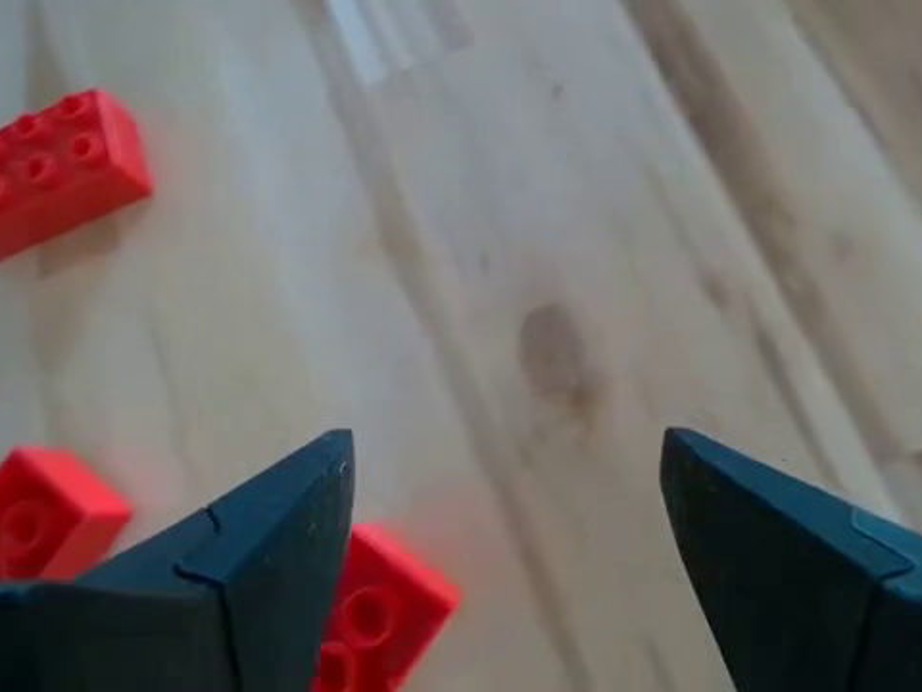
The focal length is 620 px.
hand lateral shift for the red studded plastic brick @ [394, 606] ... left by 2.5cm
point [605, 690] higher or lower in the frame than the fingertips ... lower
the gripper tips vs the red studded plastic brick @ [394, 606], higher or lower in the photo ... higher
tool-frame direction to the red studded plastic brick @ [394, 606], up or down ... down
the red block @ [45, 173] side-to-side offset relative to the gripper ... left by 13.6cm
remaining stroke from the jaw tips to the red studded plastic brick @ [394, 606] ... 2.1cm
